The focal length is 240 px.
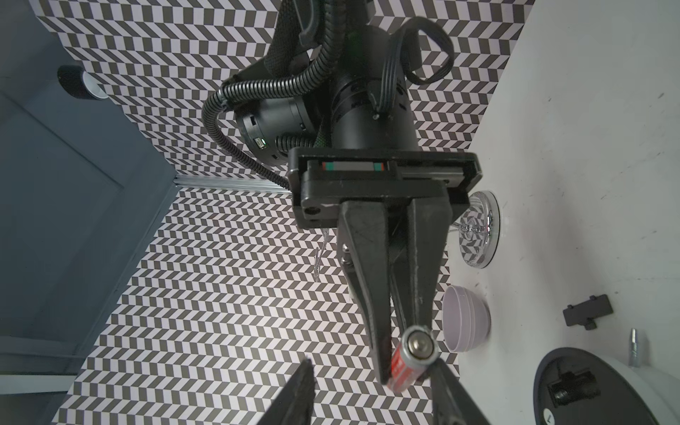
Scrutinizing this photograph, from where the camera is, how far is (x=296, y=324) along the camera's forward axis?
0.625m

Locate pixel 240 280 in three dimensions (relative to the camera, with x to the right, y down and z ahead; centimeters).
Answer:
(-32.2, 15.7, 68.1)

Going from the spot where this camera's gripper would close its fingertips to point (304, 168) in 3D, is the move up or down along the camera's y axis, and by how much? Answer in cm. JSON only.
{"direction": "up", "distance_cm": 7.5}

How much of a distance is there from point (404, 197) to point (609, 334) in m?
0.249

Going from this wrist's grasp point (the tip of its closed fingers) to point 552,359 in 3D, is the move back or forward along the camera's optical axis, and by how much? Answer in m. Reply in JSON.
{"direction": "forward", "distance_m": 0.109}

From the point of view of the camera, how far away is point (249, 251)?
28.22 inches

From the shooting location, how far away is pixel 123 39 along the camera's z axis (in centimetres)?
49.1

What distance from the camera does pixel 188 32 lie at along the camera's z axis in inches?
18.25

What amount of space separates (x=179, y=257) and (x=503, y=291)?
836 millimetres

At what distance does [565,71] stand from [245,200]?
0.797m

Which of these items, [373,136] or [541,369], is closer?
[373,136]

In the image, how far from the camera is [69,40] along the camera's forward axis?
0.501 metres

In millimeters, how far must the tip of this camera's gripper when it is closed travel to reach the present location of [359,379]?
559

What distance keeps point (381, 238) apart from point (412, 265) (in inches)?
0.67

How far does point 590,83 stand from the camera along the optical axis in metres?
0.246

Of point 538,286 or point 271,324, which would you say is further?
point 271,324

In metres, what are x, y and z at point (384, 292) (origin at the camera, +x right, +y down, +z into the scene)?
(0.014, 0.028, 0.102)

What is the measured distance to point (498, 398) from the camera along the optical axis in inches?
14.39

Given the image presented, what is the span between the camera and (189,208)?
0.785 metres

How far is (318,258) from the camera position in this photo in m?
0.697

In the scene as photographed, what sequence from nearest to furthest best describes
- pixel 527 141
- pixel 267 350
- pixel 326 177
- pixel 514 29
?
pixel 326 177
pixel 527 141
pixel 514 29
pixel 267 350

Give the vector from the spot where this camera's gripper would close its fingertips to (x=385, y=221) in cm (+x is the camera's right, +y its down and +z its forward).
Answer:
(1.5, -5.1, 1.3)

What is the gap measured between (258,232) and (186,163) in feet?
1.191

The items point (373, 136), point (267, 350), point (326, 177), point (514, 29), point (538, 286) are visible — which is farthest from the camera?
point (267, 350)

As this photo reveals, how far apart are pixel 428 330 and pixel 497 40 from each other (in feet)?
1.702

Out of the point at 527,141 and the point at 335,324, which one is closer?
the point at 527,141

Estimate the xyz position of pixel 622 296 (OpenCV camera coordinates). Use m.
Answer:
(0.231, 0.059, 0.203)
